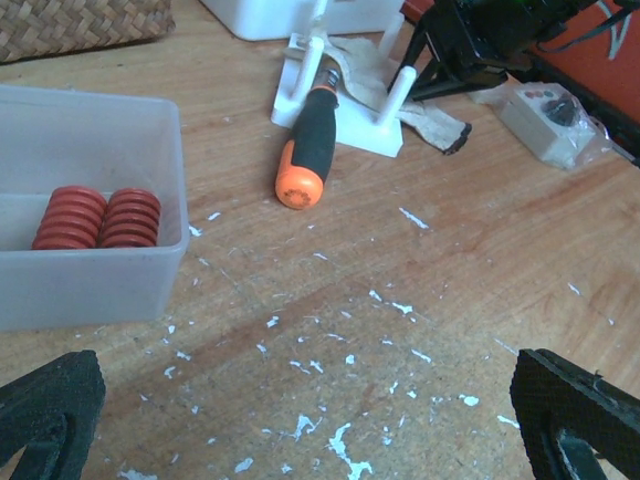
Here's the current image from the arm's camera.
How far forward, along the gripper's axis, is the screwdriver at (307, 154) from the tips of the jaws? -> That'd be 8.9 inches.
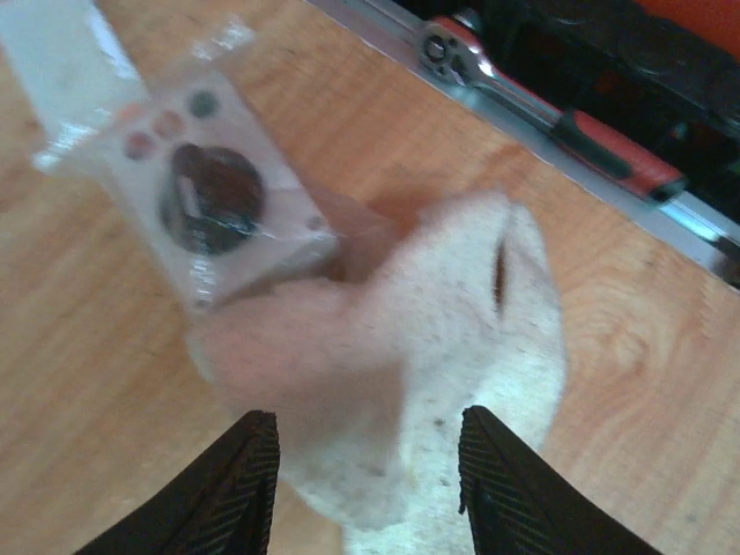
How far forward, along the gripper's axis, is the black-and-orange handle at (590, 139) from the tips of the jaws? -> That'd be 6.1 inches.
